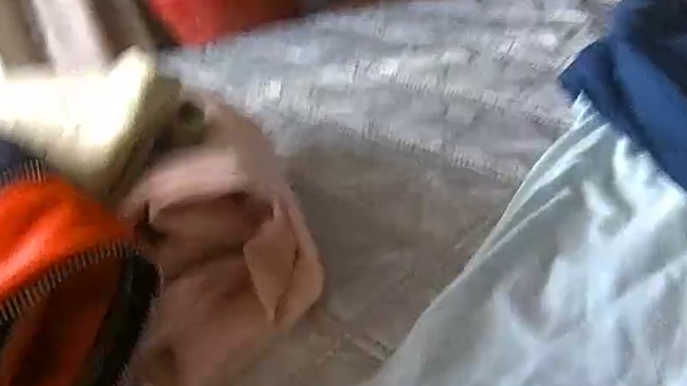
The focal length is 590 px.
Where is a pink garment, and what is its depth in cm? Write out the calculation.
Pixel: (217, 213)
Opposite edges: (123, 200), (292, 325)
Size in pixels = √((292 − 123)² + (325 − 200)²) = 210 px
True size ≈ 7.0 cm
Distance = focal length × true size ÷ size in pixels = 590 × 7.0 ÷ 210 = 19.7 cm
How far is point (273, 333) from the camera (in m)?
0.195
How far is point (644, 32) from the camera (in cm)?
24.7
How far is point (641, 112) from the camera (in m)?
0.205
